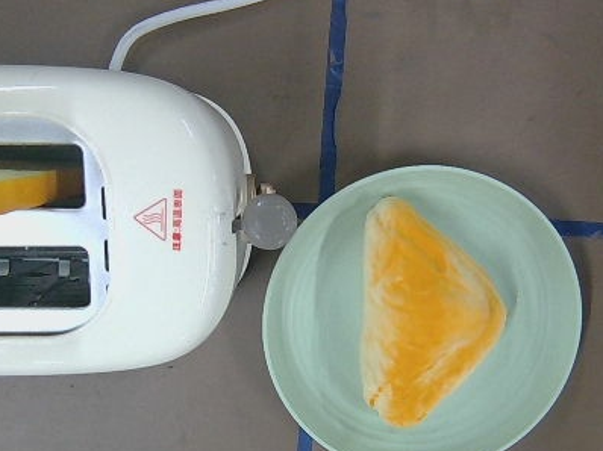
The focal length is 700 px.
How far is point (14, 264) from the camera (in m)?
0.35
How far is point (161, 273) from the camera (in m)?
0.29
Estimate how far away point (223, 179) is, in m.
0.29
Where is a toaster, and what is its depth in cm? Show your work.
Pixel: (108, 279)
Endpoints: (25, 67), (25, 373)
Apparent size = 373 − 67 = 306 px
True size ≈ 12.6 cm
Depth = focal length × true size / apparent size = 700 × 12.6 / 306 = 28.8 cm
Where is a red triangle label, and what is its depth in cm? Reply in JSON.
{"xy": [152, 218], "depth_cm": 28.6}
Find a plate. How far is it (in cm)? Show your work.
Pixel: (314, 301)
Endpoints: (262, 320), (581, 320)
Apparent size = 581 − 262 = 319 px
True size ≈ 19.7 cm
Depth = focal length × true size / apparent size = 700 × 19.7 / 319 = 43.2 cm
